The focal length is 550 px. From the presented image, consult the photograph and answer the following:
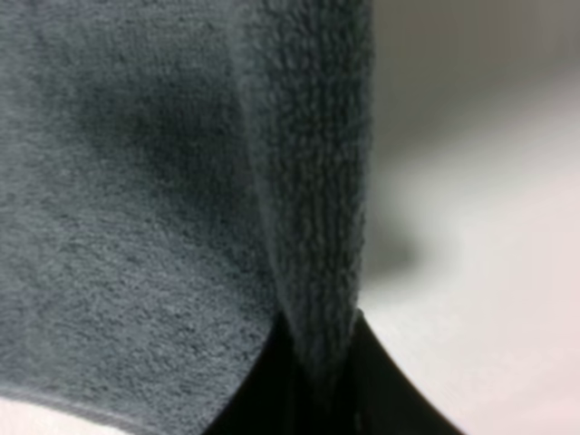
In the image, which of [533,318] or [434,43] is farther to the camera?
[533,318]

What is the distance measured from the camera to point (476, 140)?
0.472ft

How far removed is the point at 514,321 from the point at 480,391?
2.6 cm

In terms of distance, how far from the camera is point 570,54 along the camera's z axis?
0.446 ft

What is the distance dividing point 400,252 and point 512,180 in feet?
0.115

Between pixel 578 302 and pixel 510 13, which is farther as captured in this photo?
pixel 578 302

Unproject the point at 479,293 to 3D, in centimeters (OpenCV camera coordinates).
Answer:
(5.5, 2.3, 16.0)

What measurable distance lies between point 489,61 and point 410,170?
0.107ft

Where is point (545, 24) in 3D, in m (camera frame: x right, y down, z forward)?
(0.061, -0.046, 0.134)

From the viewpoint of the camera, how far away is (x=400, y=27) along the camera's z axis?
134 millimetres

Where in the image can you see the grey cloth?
[135,207]

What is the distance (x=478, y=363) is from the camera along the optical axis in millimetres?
167

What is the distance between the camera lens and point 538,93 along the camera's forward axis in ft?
0.457

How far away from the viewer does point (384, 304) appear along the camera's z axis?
0.161 metres

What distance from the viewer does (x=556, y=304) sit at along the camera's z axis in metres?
0.161

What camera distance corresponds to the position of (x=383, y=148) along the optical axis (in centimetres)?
14.5
